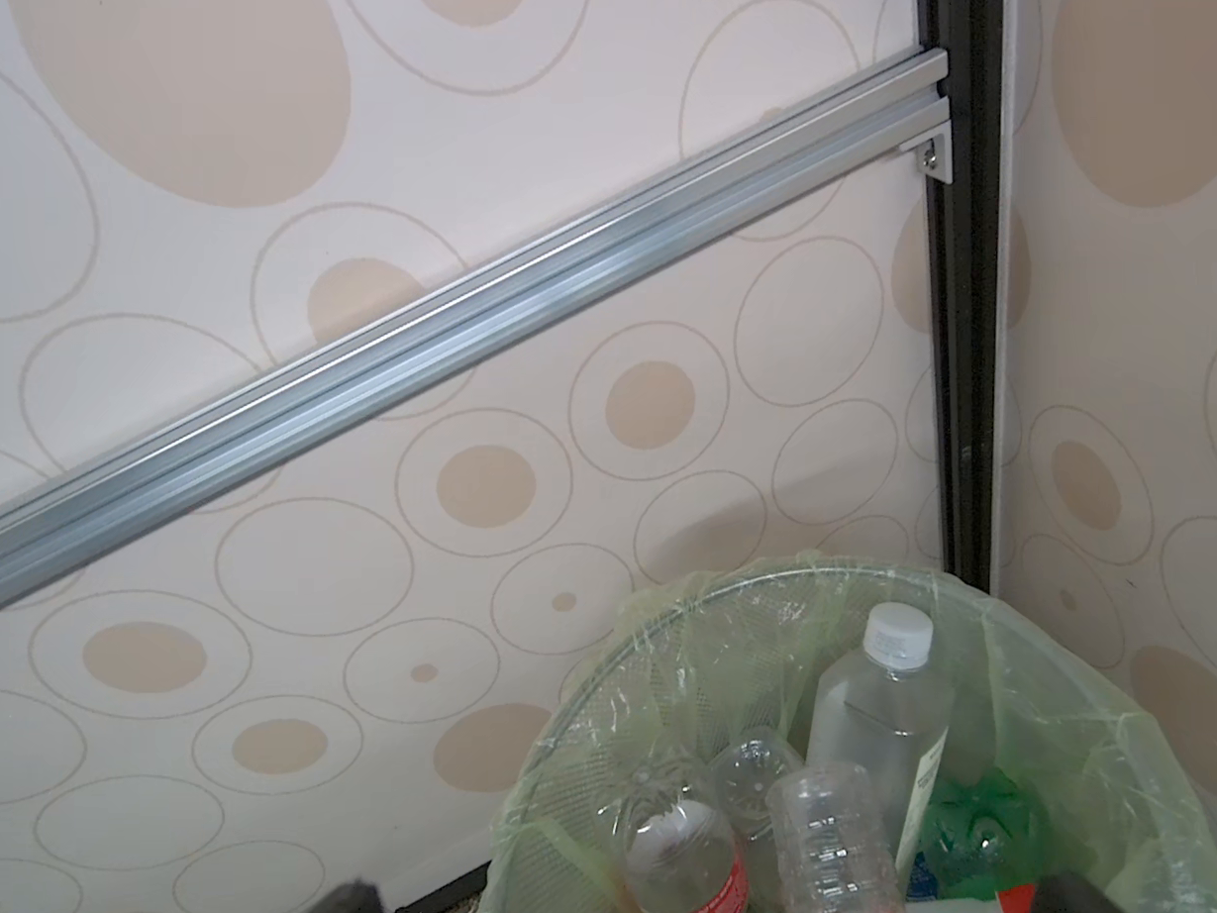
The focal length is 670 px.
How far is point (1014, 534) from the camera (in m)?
0.54
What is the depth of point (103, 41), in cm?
24.5
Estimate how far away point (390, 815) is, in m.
0.56
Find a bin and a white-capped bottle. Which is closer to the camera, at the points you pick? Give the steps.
Bin: at (720, 652), depth ~ 36.1 cm
White-capped bottle: at (884, 697), depth ~ 31.7 cm
Compare the depths: 31.7 < 36.1
Closer to the camera: white-capped bottle
